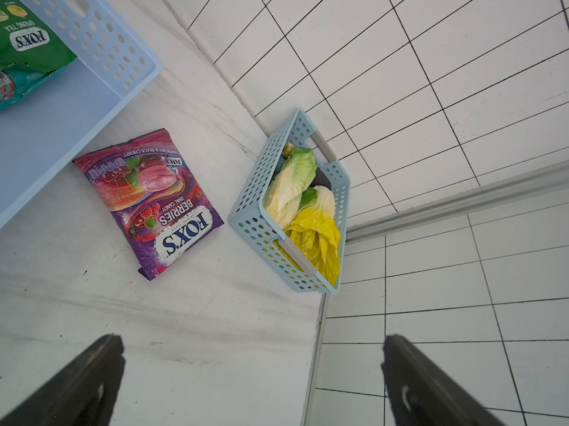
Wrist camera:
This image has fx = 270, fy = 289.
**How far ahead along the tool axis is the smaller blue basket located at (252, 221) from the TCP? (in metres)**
0.281

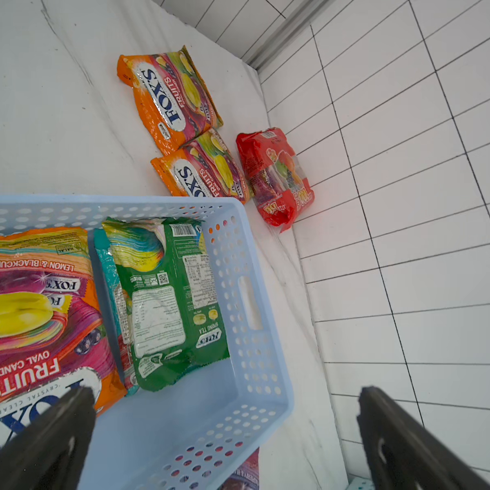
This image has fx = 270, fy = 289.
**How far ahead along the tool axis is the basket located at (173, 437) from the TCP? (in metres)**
0.121

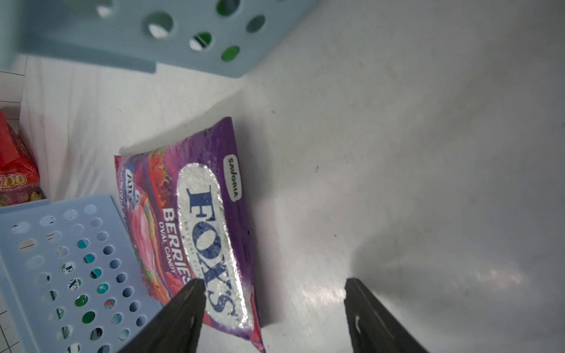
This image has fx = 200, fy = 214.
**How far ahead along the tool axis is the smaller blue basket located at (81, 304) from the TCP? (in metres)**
0.041

